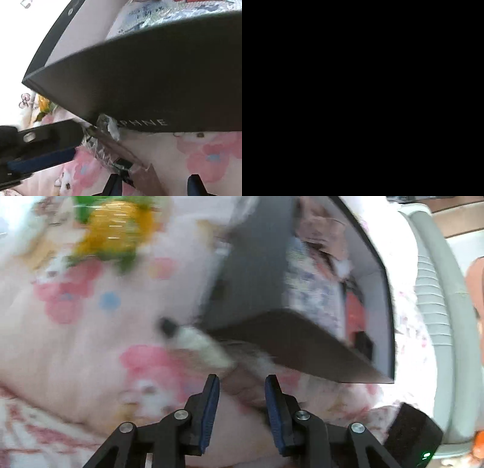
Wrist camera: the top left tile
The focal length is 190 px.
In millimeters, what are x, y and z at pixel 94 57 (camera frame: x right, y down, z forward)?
(-14, -21, 95)

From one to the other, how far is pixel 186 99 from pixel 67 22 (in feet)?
0.494

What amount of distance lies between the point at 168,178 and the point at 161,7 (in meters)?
0.181

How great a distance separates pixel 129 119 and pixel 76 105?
4.7cm

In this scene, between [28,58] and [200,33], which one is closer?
[200,33]

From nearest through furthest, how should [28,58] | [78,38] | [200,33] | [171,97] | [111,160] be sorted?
[200,33] → [171,97] → [111,160] → [78,38] → [28,58]

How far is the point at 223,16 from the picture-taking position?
5.4 cm

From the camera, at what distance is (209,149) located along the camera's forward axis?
0.402ft

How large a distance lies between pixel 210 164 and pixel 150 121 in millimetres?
57

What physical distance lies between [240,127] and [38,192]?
255 mm

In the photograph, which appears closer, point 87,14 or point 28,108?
point 87,14

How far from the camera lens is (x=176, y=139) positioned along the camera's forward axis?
0.142m

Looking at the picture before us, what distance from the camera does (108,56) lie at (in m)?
0.091

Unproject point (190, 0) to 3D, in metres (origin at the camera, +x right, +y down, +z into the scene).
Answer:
(0.068, -0.110, 0.172)

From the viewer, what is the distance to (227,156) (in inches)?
4.43

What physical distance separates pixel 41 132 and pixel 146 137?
89 mm

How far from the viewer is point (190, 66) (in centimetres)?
8.1

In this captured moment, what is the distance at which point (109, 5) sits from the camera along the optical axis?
24.2 centimetres

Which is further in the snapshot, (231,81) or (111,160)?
(111,160)

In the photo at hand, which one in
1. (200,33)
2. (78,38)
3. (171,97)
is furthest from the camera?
(78,38)

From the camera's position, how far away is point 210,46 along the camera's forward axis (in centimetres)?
6.7

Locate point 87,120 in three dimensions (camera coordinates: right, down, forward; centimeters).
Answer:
(-3.3, 2.2, 18.4)

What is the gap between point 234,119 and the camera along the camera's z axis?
106 mm
